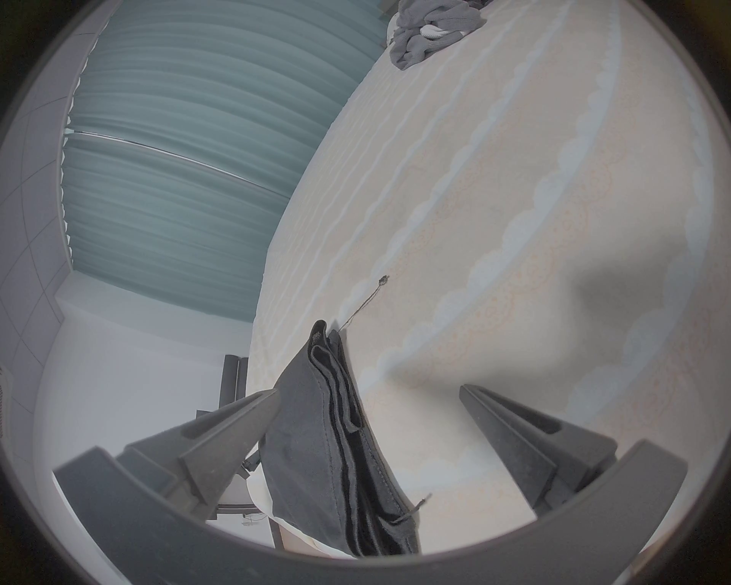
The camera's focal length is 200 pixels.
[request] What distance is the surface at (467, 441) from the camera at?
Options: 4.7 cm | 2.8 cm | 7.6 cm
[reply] 7.6 cm
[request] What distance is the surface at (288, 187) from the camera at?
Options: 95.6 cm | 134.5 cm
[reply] 134.5 cm
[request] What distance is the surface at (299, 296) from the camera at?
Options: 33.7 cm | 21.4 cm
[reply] 33.7 cm
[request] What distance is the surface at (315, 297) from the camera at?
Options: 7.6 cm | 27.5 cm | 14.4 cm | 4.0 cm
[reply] 27.5 cm
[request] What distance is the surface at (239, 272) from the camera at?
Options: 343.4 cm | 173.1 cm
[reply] 173.1 cm
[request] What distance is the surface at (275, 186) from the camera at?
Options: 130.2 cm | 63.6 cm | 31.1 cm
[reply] 130.2 cm
